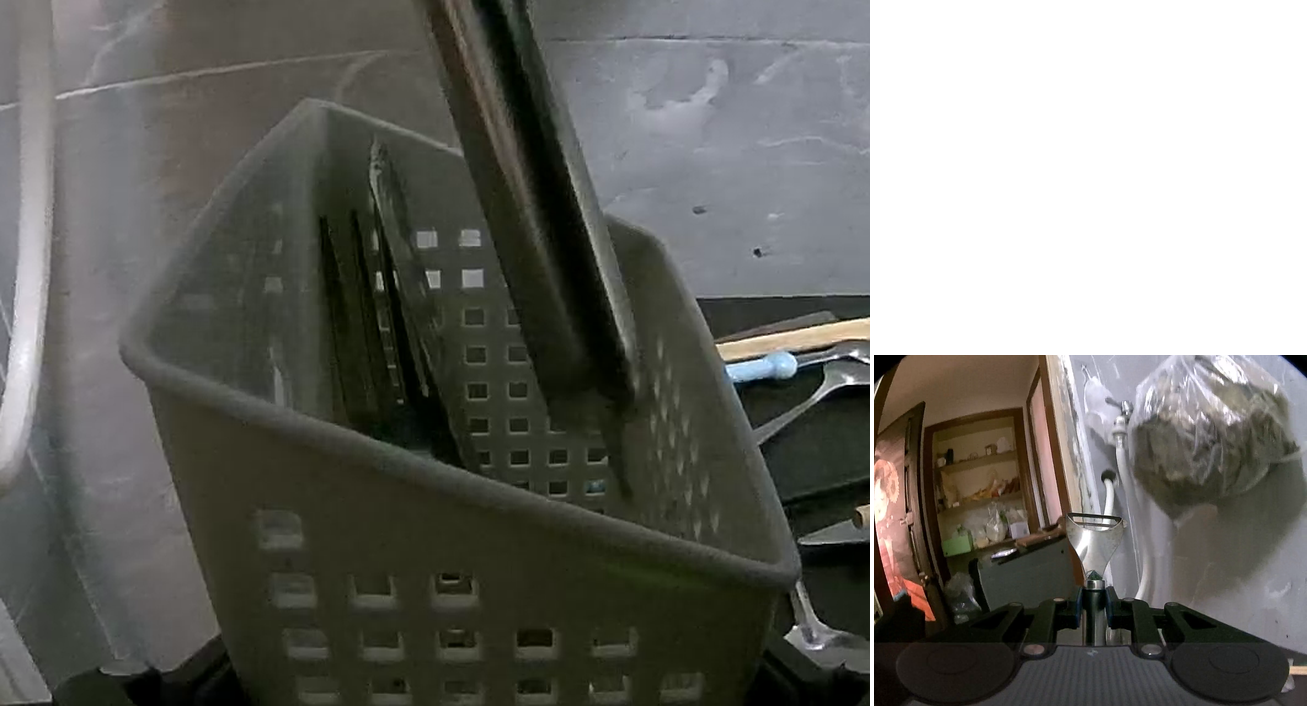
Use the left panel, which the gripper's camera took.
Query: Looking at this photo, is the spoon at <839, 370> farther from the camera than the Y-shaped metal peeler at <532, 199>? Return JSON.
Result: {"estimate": true}
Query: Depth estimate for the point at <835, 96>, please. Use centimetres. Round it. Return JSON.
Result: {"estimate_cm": 42}
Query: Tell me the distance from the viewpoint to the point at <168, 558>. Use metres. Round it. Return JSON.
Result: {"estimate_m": 0.61}
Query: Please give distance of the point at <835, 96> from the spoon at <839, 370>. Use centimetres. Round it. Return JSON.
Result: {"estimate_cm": 14}
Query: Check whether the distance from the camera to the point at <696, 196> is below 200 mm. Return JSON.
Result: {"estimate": false}
